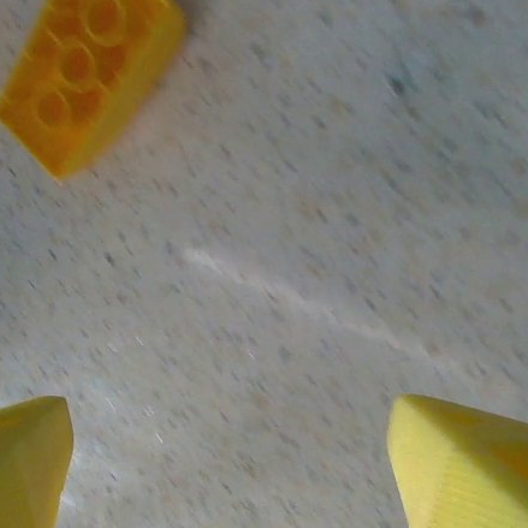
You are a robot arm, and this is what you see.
- jaw tips to the yellow lego near (x=108, y=31) forward along the tool axis: 69 millimeters.
- Vertical fingertip aim correction toward the yellow lego near (x=108, y=31) (wrist cam): Up.
- the yellow lego near (x=108, y=31) offset left or right of the jaws: Left by 32 millimeters.
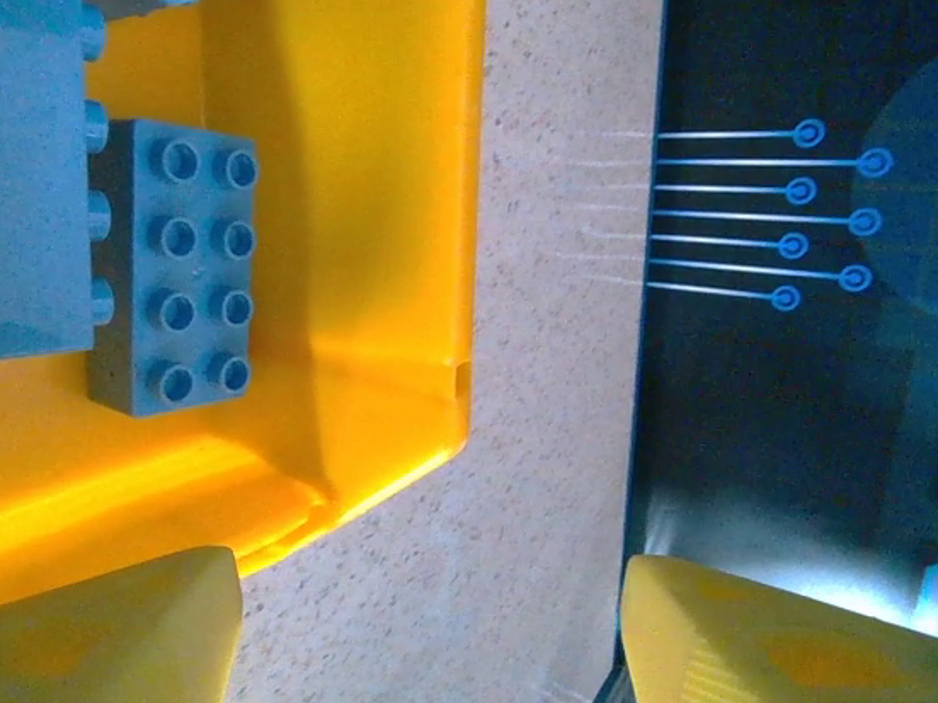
- jaw tips to the blue lego near (x=176, y=182) forward along the tool axis: 67 millimeters.
- Vertical fingertip aim correction toward the blue lego near (x=176, y=182) (wrist cam): Up.
- the blue lego near (x=176, y=182) offset left or right of the jaws: Left by 53 millimeters.
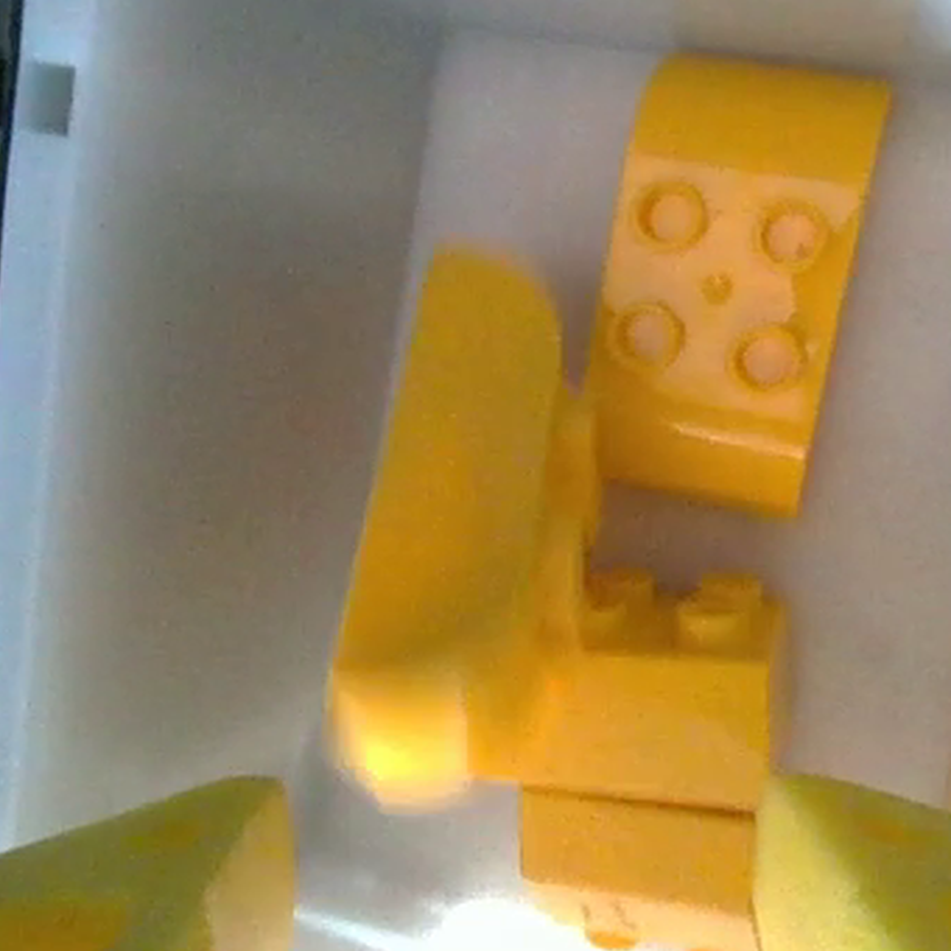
- jaw tips to the yellow lego near (x=745, y=174) forward along the tool axis: 73 millimeters.
- Vertical fingertip aim correction toward the yellow lego near (x=745, y=174) (wrist cam): Up.
- the yellow lego near (x=745, y=174) offset left or right of the jaws: Right by 29 millimeters.
